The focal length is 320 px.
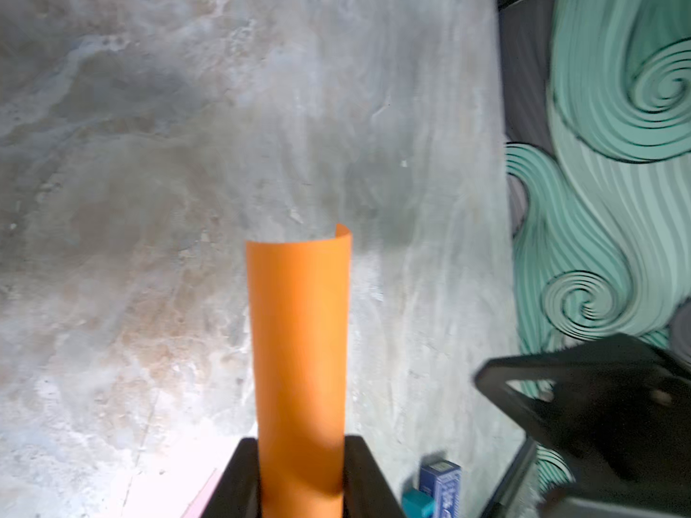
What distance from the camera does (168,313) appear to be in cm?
16.7

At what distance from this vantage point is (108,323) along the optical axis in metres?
0.14

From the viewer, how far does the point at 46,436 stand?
125 millimetres

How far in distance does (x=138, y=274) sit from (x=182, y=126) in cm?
8.6

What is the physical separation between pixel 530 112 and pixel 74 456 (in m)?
0.72

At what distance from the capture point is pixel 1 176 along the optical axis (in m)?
0.12

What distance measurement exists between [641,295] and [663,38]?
1.102 feet

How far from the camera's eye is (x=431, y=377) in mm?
380

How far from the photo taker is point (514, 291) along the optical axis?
666 mm

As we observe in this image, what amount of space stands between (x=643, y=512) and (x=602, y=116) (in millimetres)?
592

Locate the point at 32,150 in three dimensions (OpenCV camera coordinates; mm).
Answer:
(-143, -47, 128)

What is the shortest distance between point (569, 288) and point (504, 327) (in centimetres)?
14.7

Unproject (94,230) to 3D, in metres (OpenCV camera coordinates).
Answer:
(-0.126, -0.013, 0.144)

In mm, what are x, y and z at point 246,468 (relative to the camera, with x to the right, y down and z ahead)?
(-25, 49, 75)

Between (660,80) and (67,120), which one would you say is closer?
(67,120)

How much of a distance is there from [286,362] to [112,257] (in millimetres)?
136

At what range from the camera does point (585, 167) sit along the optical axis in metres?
0.57

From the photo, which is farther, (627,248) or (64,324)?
(627,248)

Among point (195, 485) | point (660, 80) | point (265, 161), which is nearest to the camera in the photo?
point (195, 485)

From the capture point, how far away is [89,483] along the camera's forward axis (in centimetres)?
13.6

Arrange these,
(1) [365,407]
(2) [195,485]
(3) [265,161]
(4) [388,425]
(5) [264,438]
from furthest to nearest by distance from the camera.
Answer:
1. (4) [388,425]
2. (1) [365,407]
3. (3) [265,161]
4. (2) [195,485]
5. (5) [264,438]

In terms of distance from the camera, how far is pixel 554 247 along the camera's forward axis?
617 mm

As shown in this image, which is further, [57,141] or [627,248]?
[627,248]
